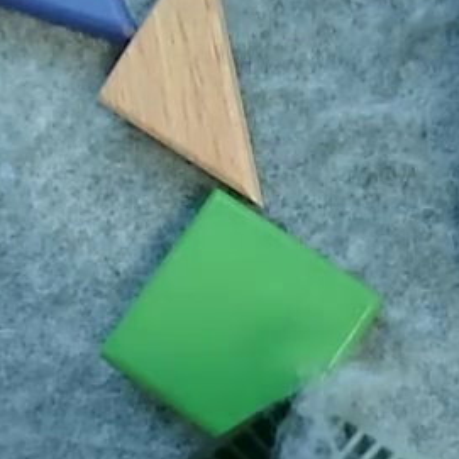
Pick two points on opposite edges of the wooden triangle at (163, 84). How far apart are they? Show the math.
Physical size ≈ 2.4 cm
Opposite edges: (100, 98), (234, 70)
Size in pixels = √((234 − 100)² + (98 − 70)²) = 137 px
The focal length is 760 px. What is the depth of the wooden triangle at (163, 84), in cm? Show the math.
Distance from the camera = focal length × physical size / size in pixels = 760 × 2.4 / 137 = 13.3 cm
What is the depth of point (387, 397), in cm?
13.6
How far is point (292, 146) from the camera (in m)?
0.141
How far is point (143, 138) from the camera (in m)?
0.143
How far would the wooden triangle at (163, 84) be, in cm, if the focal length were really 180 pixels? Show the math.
Distance from the camera = focal length × physical size / size in pixels = 180 × 2.4 / 137 = 3.2 cm
